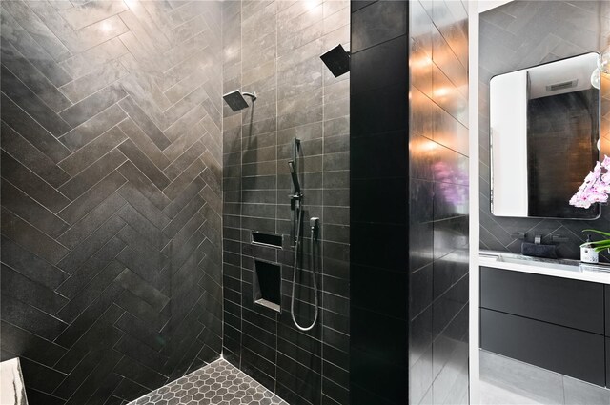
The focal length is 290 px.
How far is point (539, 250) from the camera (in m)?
2.317
